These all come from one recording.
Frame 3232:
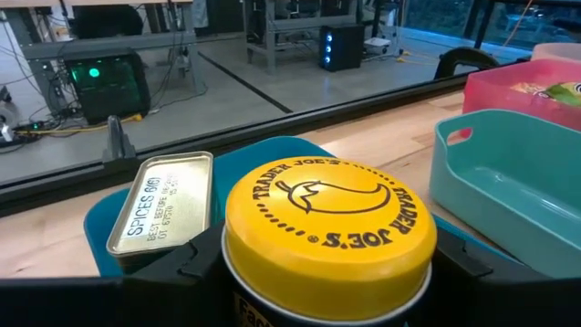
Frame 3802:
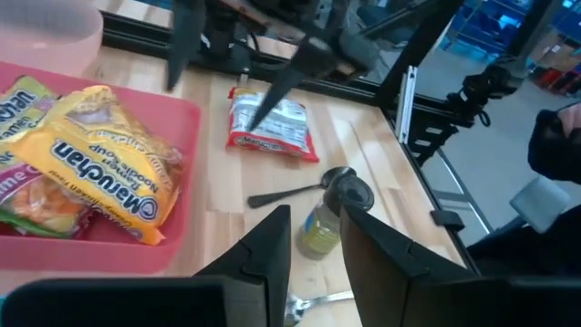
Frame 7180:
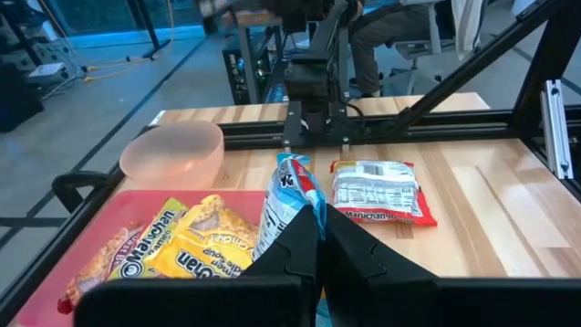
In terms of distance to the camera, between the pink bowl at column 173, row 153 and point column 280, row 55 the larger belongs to point column 280, row 55.
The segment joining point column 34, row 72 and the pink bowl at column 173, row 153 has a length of 3988 millimetres.
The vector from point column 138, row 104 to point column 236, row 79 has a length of 1142 millimetres.
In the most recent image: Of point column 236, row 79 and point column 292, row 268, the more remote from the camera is point column 236, row 79.
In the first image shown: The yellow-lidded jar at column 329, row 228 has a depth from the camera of 61 millimetres.
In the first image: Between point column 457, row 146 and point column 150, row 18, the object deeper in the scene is point column 150, row 18.
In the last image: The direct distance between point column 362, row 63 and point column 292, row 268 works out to 2244 millimetres.
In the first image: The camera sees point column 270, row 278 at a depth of 59 millimetres.
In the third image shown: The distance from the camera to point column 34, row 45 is 3696 millimetres.
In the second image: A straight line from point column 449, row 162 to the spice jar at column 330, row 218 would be 2390 millimetres long.
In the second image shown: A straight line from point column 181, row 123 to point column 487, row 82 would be 669 millimetres long.
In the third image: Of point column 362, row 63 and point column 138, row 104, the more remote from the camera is point column 138, row 104.
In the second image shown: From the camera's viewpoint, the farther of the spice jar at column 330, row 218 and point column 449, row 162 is point column 449, row 162.
